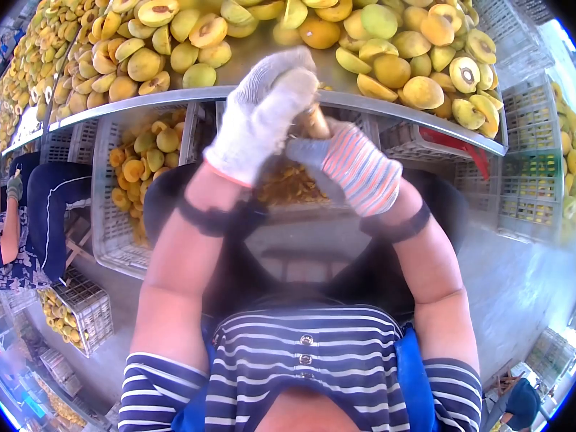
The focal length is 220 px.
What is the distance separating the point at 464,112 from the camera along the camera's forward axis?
0.820 feet

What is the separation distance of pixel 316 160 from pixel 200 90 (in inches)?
8.72

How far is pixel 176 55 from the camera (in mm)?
279

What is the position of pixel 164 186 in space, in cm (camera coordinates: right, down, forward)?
(-18.8, -4.4, 29.9)

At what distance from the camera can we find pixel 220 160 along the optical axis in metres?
0.207

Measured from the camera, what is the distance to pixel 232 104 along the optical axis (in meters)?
0.191

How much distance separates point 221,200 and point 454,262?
0.313 metres

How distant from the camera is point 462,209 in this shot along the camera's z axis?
1.892ft

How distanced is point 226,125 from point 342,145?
0.119 metres

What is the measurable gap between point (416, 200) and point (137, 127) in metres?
0.739

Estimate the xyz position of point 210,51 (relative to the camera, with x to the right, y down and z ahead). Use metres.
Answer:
(-0.133, -0.287, 0.290)

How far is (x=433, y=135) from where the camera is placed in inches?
20.84

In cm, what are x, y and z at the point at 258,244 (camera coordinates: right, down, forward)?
(-10.1, 9.7, 75.1)

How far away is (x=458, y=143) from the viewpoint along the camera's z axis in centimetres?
46.4

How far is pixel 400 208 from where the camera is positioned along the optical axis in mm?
227

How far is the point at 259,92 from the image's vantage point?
18.0 centimetres
